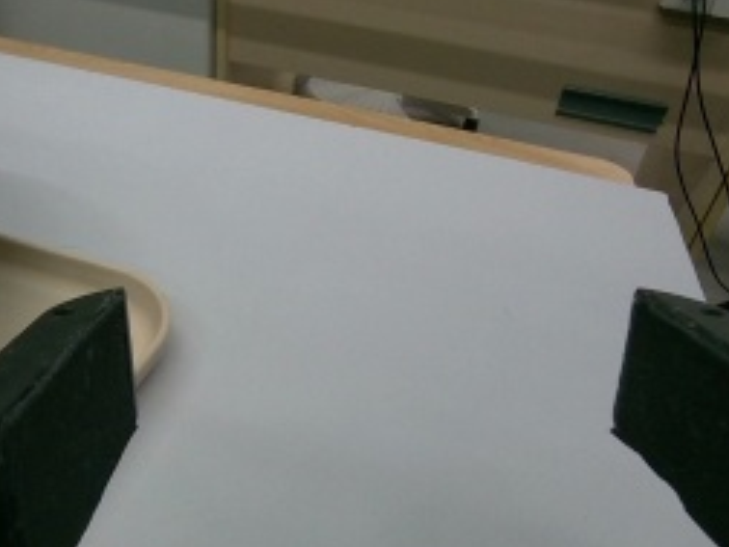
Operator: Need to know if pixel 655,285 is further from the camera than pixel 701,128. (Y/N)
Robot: N
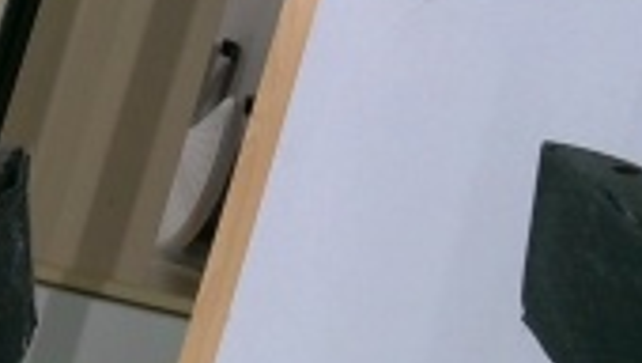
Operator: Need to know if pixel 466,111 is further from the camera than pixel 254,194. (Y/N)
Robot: N
